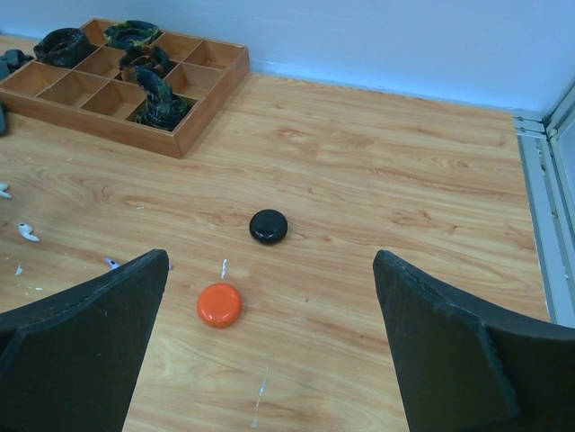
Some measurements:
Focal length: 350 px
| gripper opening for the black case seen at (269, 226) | 5 centimeters. |
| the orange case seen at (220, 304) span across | 5 centimeters. |
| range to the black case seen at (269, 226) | 44 centimeters. |
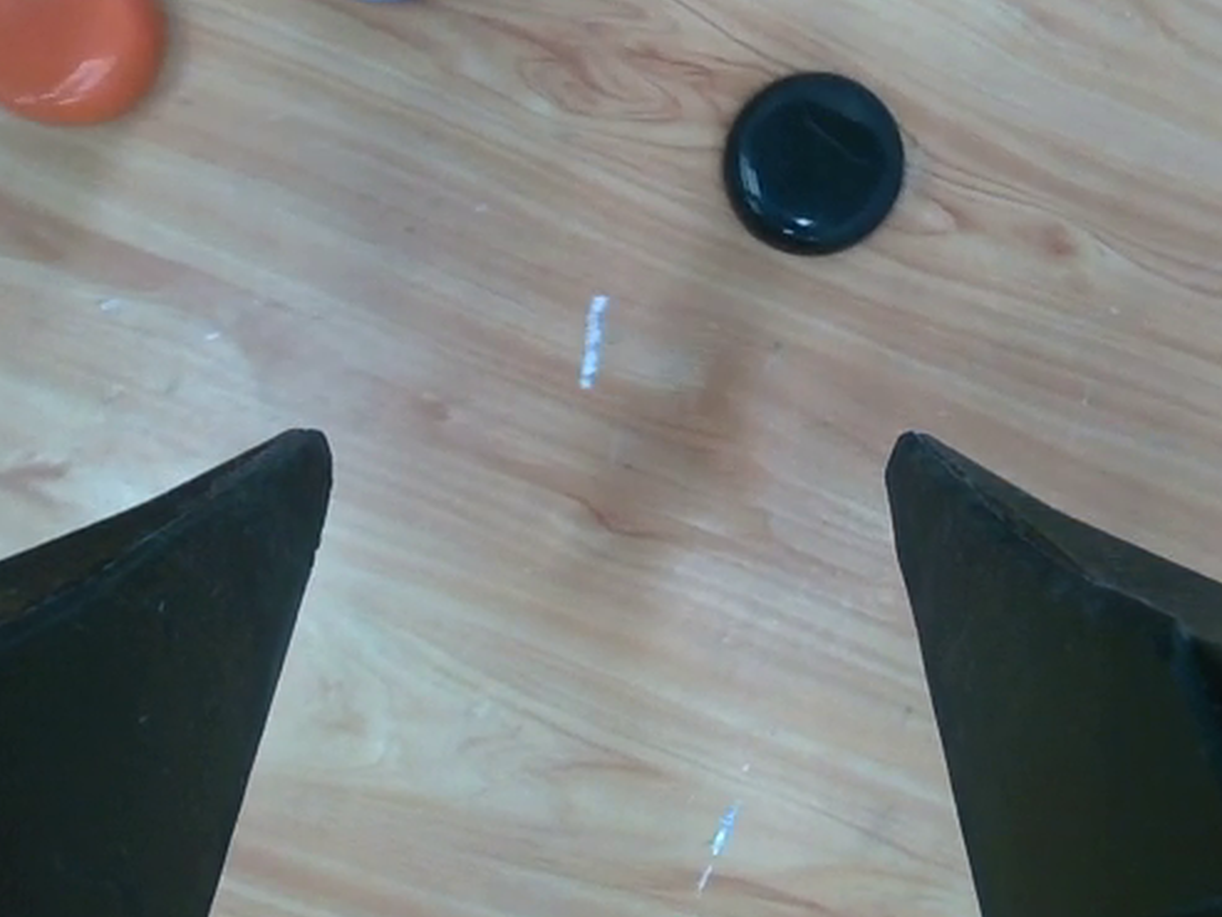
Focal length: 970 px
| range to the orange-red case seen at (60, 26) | 24 centimeters. |
